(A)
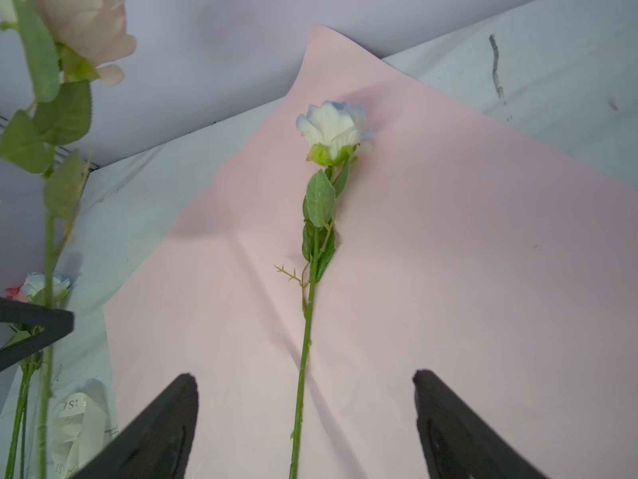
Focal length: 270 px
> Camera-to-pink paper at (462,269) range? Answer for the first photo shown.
0.209 m
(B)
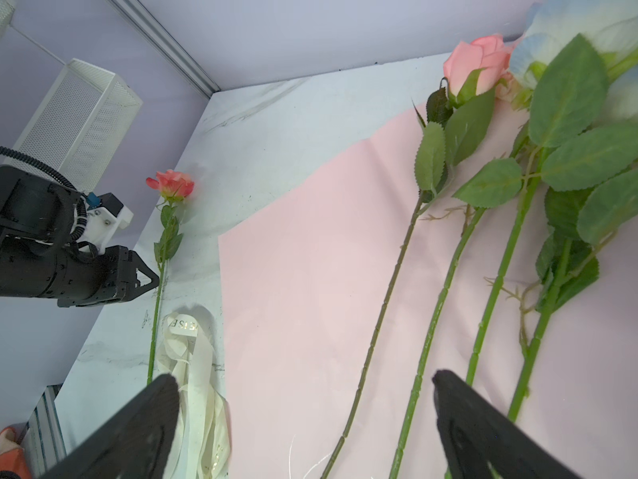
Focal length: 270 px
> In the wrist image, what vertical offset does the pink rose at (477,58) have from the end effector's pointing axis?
0.110 m up
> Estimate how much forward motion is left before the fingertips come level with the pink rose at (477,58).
0.224 m
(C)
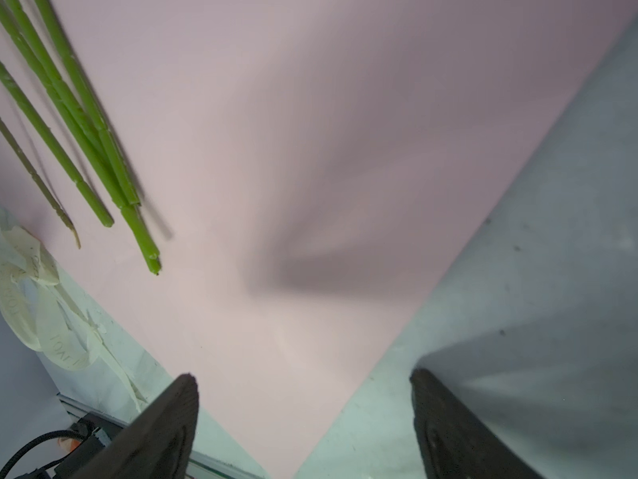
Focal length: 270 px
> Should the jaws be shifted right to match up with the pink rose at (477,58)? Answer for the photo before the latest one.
yes
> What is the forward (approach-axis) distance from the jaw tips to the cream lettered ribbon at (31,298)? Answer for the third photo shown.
0.198 m
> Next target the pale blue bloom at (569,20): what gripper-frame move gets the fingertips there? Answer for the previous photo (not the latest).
0.169 m right, 0.122 m up, 0.139 m forward
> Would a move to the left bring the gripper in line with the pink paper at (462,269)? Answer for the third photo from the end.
no
